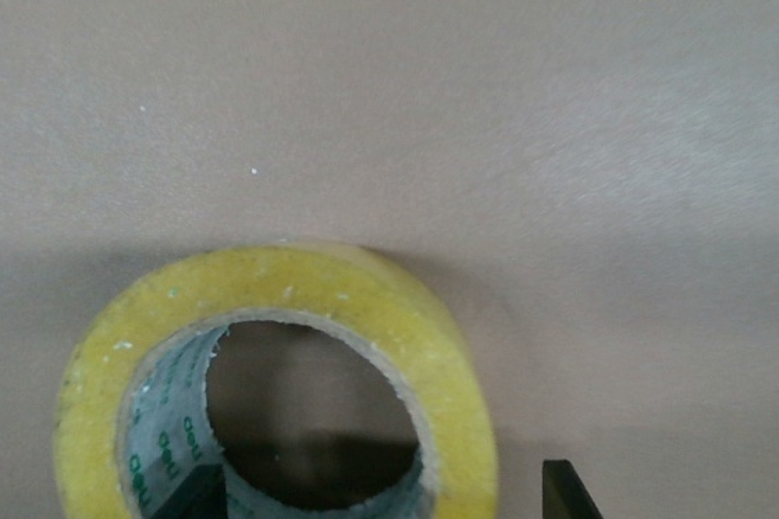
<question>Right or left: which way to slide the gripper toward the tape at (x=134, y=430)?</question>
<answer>Left</answer>
